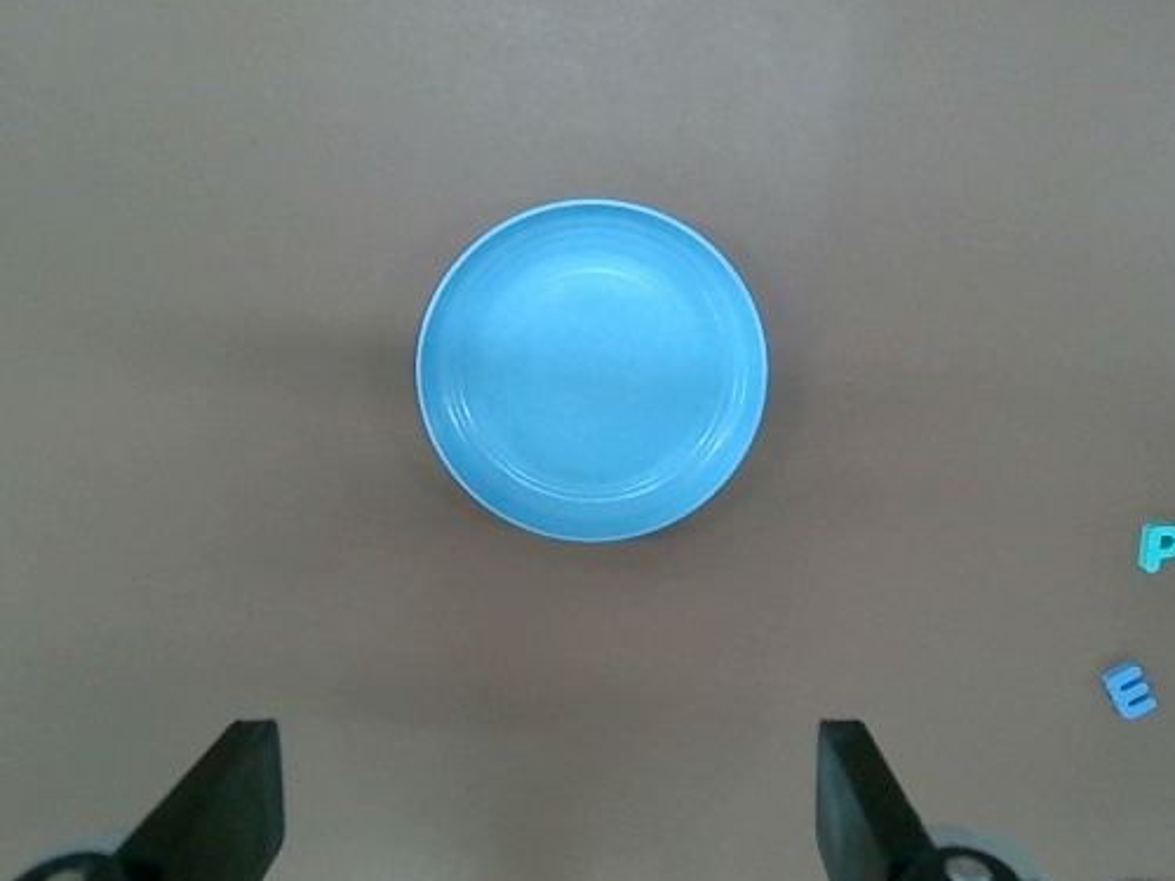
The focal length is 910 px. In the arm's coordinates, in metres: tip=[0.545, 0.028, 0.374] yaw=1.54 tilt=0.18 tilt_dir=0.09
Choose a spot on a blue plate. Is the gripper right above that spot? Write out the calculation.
Blue plate: pixel (593, 355)
Spot straight below the gripper: (575, 333)
Error right in the image ≈ 0.009 m
Error up in the image ≈ -0.013 m
Image right, in the arm's axes = (cos(yaw), sin(yaw)) = (cos(1.54), sin(1.54)) = (0.031, 1.000)
Image up, in the arm's axes = (-sin(yaw), cos(yaw)) = (-1.000, 0.031)
Move = error right × image right + error up × image up = 0.009 × (0.031, 1.000) + (-0.013) × (-1.000, 0.031) = (0.013, 0.009) m
New position = tip + move = (0.545, 0.028) + (0.013, 0.009) = (0.558, 0.037) m
Length of the move = √(0.013² + 0.009²) = 0.016 m
Lined up (within 0.02 m)? 0.016 < 0.02, so yes
